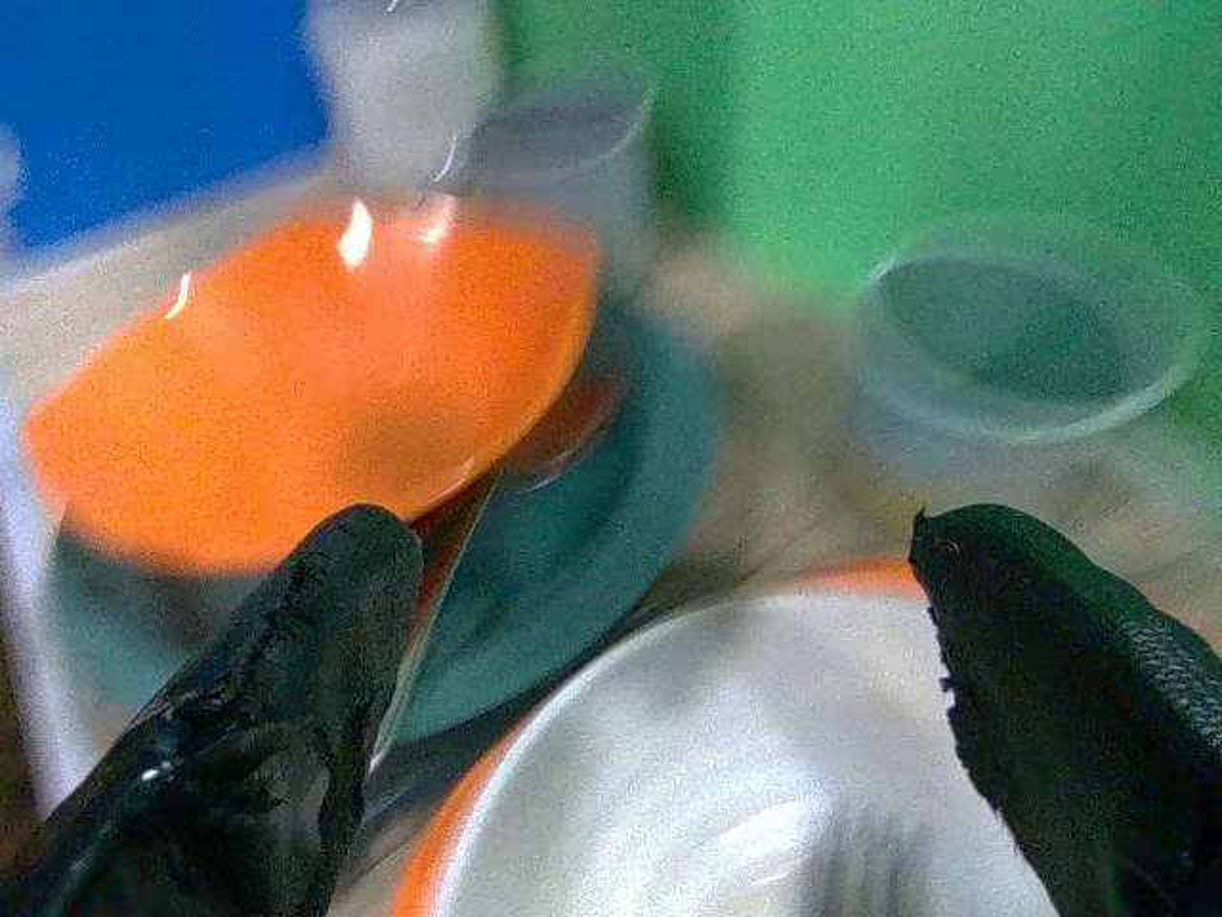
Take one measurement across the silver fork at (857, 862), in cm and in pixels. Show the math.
True span ≈ 2.4 cm
Edge pixels: (818, 862), (927, 862)
Span in the image = 927 - 818 = 109 px
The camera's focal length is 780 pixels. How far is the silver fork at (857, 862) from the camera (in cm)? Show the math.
Depth = focal length · true span / span in the image = 780 · 2.4 / 109 = 17.2 cm
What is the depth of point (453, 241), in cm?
31.3
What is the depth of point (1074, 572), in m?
0.075
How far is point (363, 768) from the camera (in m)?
0.081
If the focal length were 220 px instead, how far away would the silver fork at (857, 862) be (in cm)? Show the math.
Depth = focal length · true span / span in the image = 220 · 2.4 / 109 = 4.8 cm
